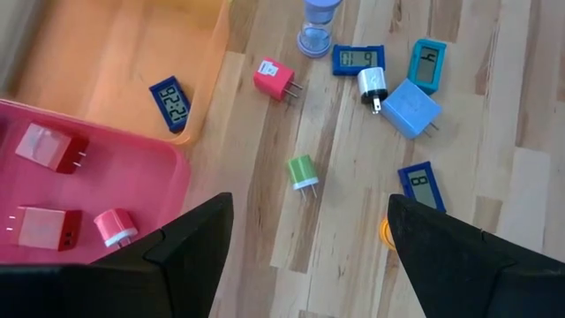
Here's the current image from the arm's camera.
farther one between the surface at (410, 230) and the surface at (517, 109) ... the surface at (517, 109)
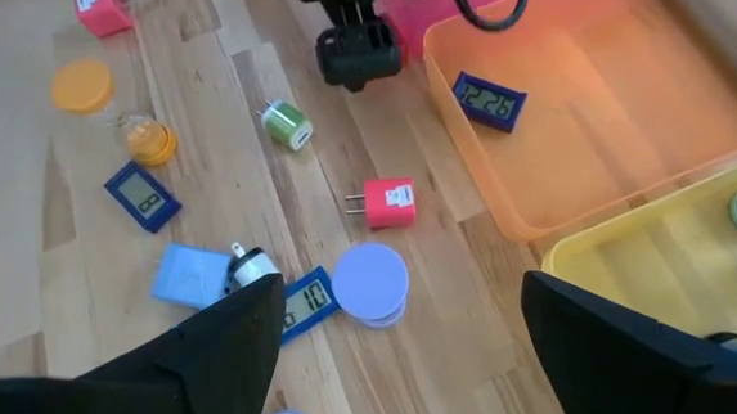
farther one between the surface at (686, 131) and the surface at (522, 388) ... the surface at (686, 131)
